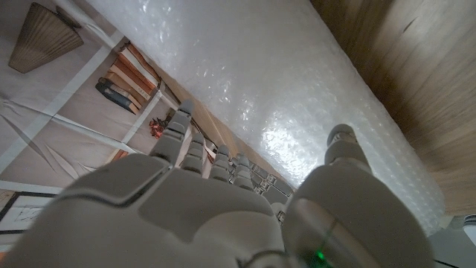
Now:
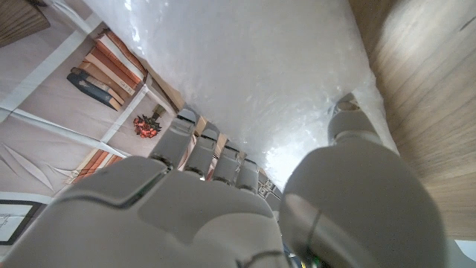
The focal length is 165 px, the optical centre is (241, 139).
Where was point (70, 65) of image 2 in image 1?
[98, 76]
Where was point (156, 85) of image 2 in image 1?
[168, 90]
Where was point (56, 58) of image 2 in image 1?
[87, 70]
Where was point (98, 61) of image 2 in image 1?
[120, 71]
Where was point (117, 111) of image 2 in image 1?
[136, 114]
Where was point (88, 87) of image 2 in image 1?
[112, 94]
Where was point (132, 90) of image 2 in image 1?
[148, 95]
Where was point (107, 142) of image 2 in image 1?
[127, 143]
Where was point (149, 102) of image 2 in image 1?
[163, 106]
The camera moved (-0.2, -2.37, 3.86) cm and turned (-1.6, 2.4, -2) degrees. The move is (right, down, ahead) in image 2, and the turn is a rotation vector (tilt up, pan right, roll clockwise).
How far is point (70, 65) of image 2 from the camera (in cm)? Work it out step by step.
Same point in image 1: (98, 76)
Lens distortion: small, but non-square pixels can throw off triangulation
Depth: about 34.9 cm
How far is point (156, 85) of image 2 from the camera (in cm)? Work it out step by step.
Same point in image 1: (168, 90)
Lens distortion: small
With the camera's turn undone = (168, 90) rotated by (1.6, -2.4, 2) degrees = (161, 81)
Disparity in x = 161 - 156 = 5 px, too small to triangulate
Depth: about 52.6 cm
